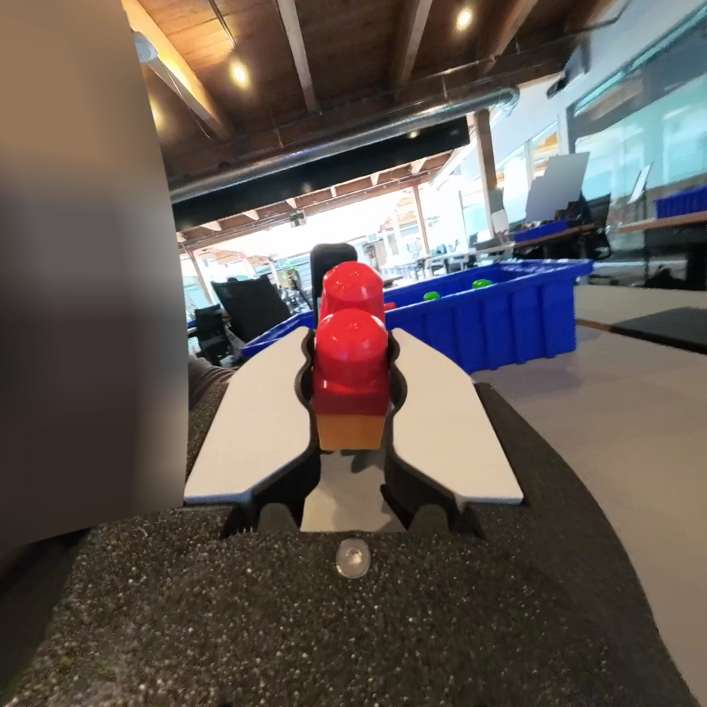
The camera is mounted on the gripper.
Operator: Depth to the point at 196,495, please. I need it in metres. Tell me briefly.
Robot: Roughly 0.06 m from the viewpoint.
Operator: Distance from camera: which is greater, the point at 380,1 or the point at 257,614? Tell me briefly.
Robot: The more distant is the point at 380,1.
Operator: How much distance separates the camera from the point at 506,110? I need it in metres. Tell me briefly.
Robot: Looks like 4.52 m.
Operator: Quick one: the point at 690,334 nearer the lens than the point at 298,195? Write 1 for yes and 0 for no.
Robot: 1
Operator: Let me know whether the point at 373,156 is farther from the camera than 2 m. Write 1 for yes and 0 for no.
Robot: 1
Operator: Any idea how far the point at 257,614 is from the point at 380,1? I need it in metres. Tell me briefly.
Robot: roughly 4.72 m
